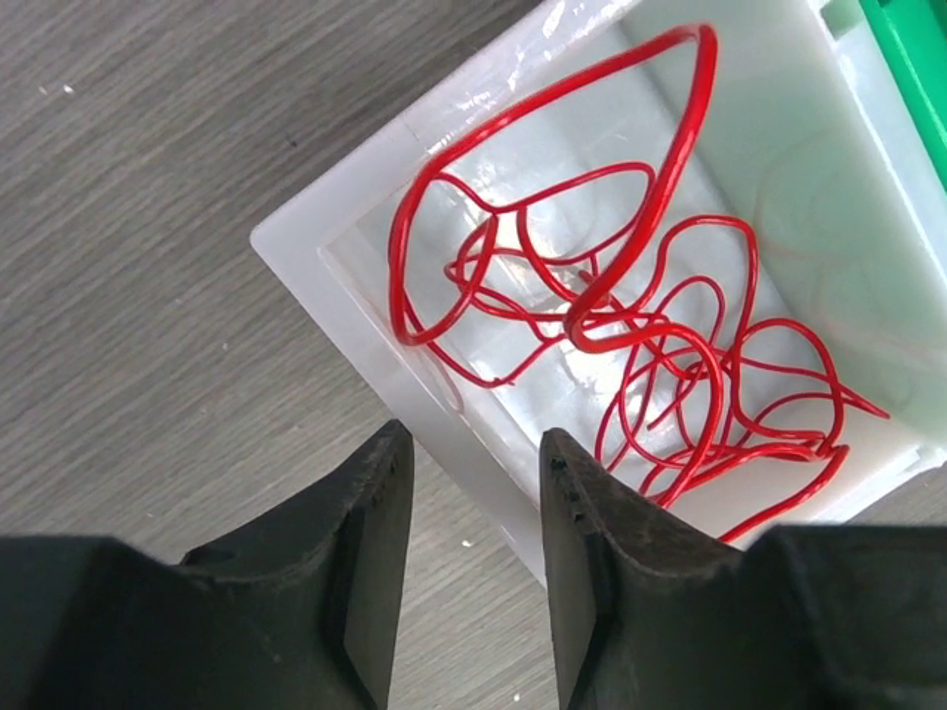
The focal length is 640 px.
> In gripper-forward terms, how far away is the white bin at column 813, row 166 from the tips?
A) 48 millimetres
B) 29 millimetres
A
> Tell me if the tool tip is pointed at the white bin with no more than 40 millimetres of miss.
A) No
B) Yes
A
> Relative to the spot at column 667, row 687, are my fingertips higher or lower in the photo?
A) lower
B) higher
B
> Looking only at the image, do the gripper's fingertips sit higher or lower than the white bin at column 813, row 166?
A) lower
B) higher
A
